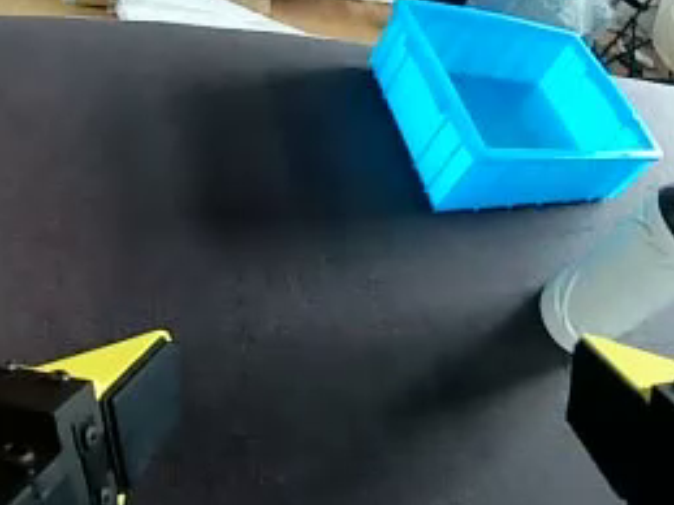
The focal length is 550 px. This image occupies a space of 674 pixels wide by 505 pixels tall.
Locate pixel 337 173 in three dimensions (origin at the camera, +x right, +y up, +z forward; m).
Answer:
(0.000, 0.056, 0.382)

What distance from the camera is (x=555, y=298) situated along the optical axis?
1.207ft

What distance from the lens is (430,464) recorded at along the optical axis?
292 millimetres

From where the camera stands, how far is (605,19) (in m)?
1.70

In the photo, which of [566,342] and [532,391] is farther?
[566,342]

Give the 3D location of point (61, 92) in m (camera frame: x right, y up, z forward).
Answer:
(-0.188, 0.099, 0.325)

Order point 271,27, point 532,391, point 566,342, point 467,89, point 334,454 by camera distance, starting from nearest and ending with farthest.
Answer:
point 334,454 < point 532,391 < point 566,342 < point 467,89 < point 271,27

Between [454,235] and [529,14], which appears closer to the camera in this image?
[454,235]

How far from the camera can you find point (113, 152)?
0.32 m

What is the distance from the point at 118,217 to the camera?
0.30 metres

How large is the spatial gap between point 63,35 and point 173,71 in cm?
9.2

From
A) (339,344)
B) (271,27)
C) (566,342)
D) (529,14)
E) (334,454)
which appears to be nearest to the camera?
(334,454)

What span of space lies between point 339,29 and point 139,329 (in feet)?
5.17

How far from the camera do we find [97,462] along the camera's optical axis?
0.09 m

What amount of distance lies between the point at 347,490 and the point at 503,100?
1.267ft

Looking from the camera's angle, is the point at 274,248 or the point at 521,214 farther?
the point at 521,214

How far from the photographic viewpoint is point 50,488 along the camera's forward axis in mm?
70

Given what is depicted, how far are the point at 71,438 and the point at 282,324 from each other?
0.23 metres

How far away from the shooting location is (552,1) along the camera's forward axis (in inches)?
63.26

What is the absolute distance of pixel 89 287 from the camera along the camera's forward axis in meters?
0.27

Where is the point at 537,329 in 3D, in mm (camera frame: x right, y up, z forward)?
(140, -59, 372)

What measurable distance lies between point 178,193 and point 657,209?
290mm

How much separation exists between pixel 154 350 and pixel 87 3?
1593 mm
